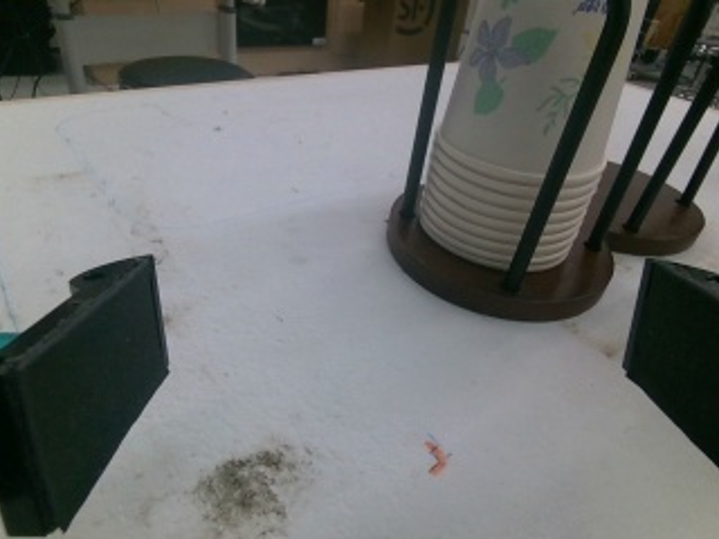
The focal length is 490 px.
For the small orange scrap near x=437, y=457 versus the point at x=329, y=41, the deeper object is the point at x=329, y=41.
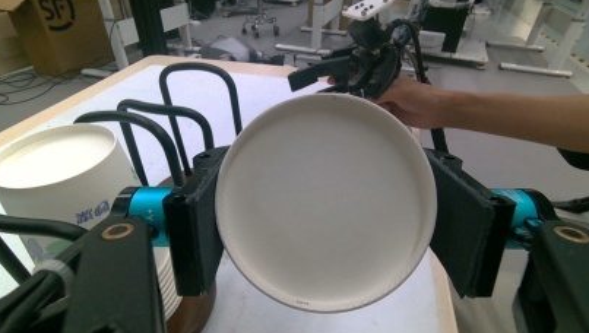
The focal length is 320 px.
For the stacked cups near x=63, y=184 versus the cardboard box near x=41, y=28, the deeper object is the cardboard box.
